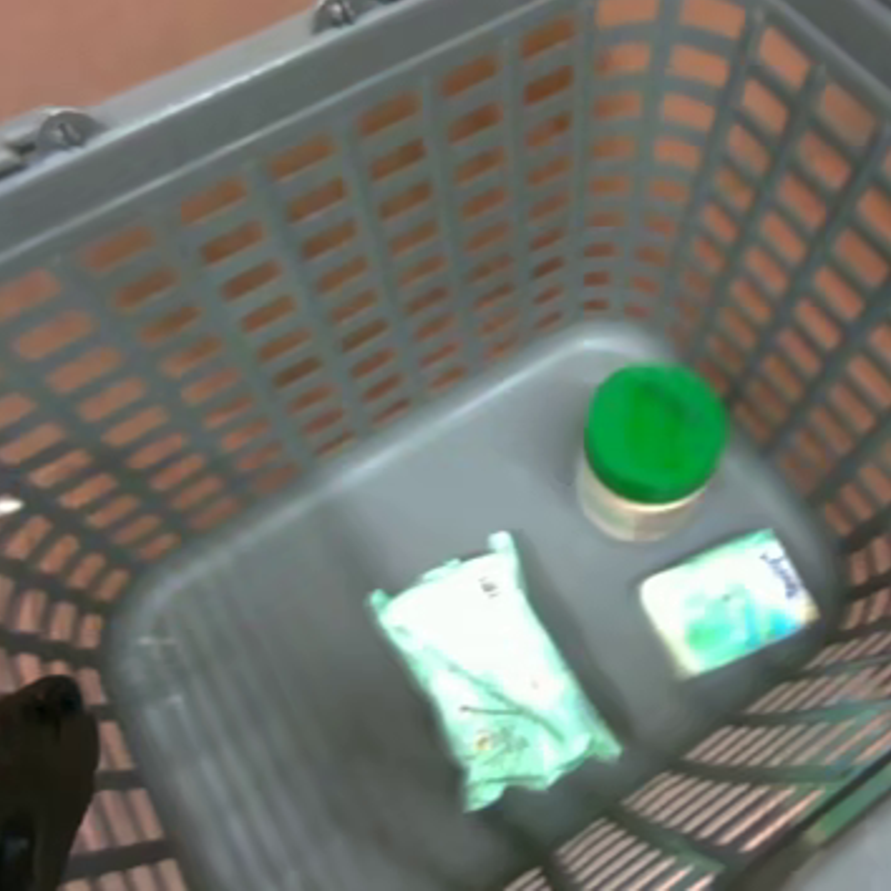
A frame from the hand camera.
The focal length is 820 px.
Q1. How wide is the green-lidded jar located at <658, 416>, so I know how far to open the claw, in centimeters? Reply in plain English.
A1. 6.3cm or so.

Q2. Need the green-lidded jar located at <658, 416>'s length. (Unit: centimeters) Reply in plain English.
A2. Around 9.2cm, longest side.

